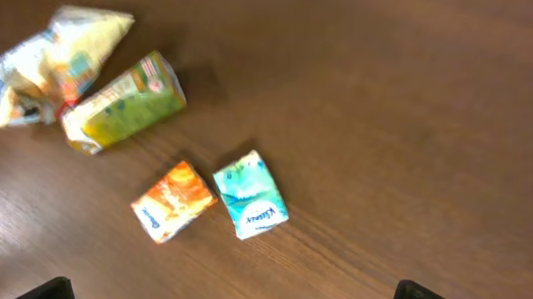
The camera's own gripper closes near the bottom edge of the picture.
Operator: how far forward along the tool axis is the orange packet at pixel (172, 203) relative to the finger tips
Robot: About 21.6 centimetres, forward only.
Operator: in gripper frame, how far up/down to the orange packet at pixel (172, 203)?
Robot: Go 9.1 centimetres down.
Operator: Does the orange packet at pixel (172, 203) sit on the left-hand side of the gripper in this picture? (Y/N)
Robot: Y.
